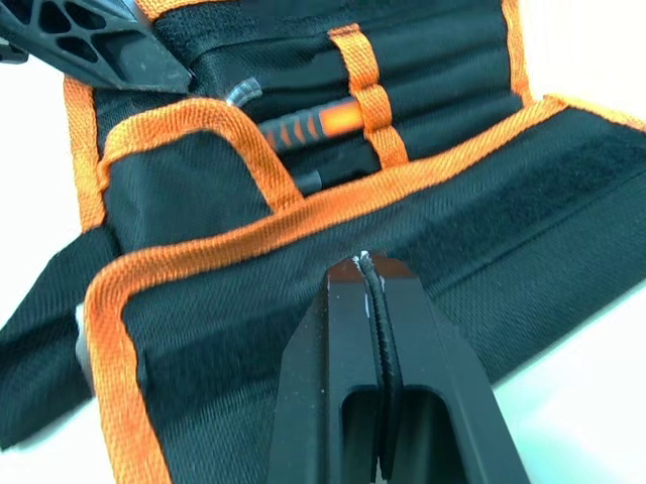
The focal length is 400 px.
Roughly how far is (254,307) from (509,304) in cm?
6.5

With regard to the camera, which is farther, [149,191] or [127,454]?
[149,191]

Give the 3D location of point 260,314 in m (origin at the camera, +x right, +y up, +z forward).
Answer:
(-0.015, -0.018, 0.097)

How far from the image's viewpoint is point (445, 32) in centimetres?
14.7

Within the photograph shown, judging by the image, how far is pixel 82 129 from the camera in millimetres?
131

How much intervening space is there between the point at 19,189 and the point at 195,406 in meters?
0.099

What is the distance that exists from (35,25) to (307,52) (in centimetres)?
8.1

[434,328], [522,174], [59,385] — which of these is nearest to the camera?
[434,328]

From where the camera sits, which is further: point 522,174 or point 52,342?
point 522,174

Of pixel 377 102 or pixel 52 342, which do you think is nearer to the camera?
pixel 52 342

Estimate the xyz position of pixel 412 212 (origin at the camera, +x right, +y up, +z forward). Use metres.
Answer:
(0.026, 0.008, 0.116)

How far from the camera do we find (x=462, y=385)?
0.059 meters

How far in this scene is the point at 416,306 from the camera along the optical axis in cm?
7.3

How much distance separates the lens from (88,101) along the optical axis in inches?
5.25

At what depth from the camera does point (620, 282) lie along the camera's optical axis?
0.347 feet

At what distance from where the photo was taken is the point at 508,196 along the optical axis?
0.395 feet

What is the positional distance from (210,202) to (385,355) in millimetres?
71

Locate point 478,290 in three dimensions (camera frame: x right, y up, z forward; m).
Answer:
(0.041, -0.013, 0.104)

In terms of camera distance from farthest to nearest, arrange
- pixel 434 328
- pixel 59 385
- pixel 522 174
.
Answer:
1. pixel 522 174
2. pixel 59 385
3. pixel 434 328

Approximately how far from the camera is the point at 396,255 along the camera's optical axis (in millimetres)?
109

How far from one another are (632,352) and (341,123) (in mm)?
103

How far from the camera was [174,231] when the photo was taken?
10.9 centimetres
